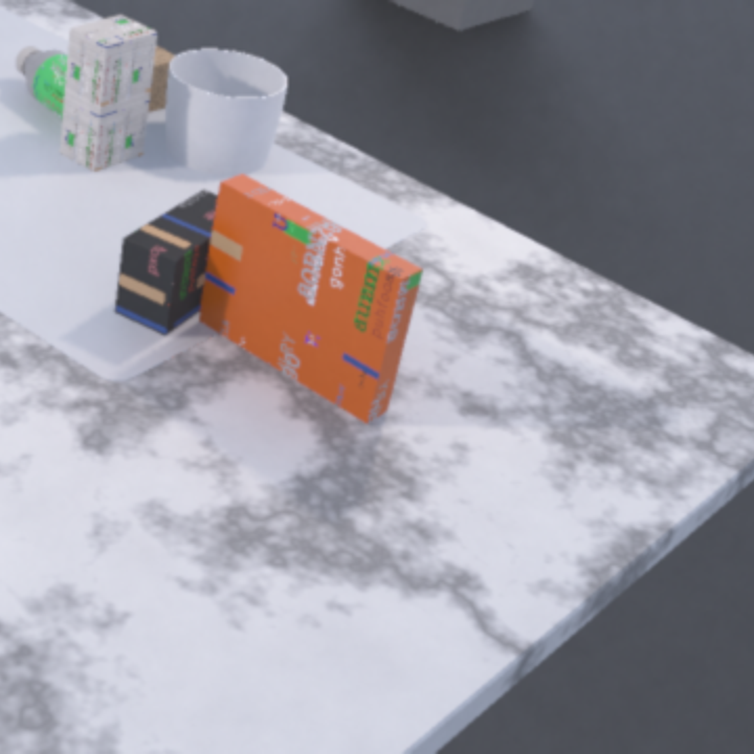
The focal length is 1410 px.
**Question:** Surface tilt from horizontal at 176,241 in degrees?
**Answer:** 0

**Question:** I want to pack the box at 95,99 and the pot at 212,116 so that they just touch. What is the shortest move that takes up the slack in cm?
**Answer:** 2.1

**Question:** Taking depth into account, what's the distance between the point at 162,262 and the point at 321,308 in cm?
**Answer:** 12.8

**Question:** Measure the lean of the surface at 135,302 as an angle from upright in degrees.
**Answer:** 0

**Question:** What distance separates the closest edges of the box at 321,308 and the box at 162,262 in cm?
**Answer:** 0.7

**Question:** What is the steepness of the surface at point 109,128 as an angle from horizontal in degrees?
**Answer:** 90

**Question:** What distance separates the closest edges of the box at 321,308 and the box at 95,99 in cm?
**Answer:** 24.4

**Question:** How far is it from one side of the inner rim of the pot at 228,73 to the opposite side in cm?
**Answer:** 10.9

